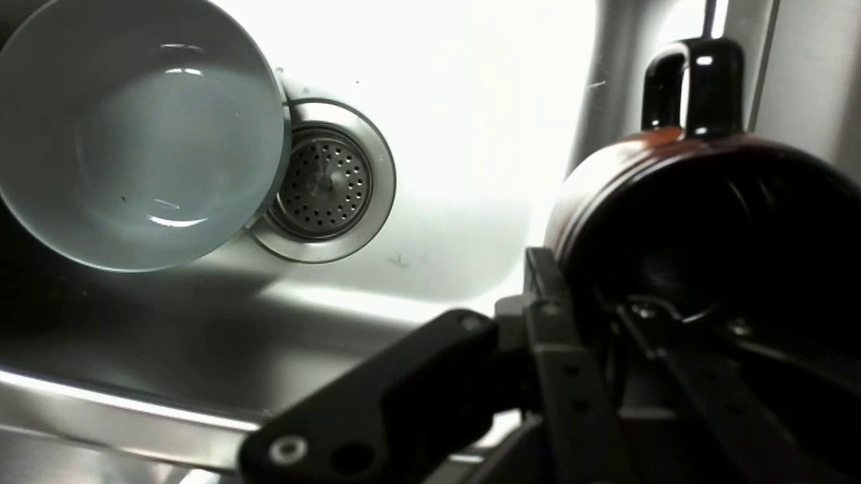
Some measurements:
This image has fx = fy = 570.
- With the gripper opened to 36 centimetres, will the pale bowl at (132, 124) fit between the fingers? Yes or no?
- Yes.
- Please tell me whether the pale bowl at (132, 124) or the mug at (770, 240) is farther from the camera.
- The pale bowl.
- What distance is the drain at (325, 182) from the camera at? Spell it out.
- Forty centimetres.
